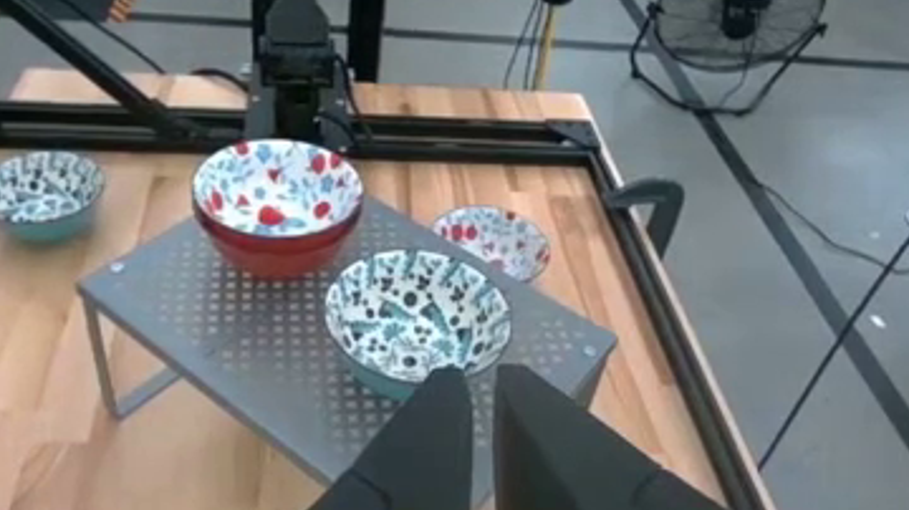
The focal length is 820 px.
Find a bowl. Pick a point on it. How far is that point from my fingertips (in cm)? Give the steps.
Where the fingertips would meet: at (489, 400), depth ≈ 10.9 cm
Bowl: at (417, 309), depth ≈ 56.7 cm
Ahead = object depth - fingertip depth = 56.7 - 10.9 = 45.8 cm
Right of the fingertips ≈ -0.5 cm
Down from the fingertips ≈ 1.5 cm
Straight-line distance = √(ahead² + right² + down²) = √(45.8² + (-0.5)² + 1.5²) = 45.8 cm
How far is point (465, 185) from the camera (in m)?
0.976
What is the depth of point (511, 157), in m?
1.019
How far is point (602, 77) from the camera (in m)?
3.023
